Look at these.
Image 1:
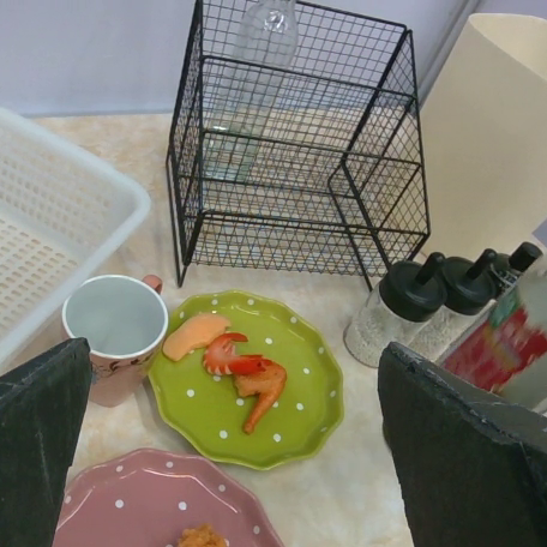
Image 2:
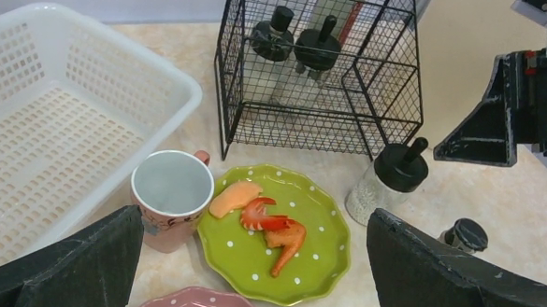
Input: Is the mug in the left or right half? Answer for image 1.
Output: left
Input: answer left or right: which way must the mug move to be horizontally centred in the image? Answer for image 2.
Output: right
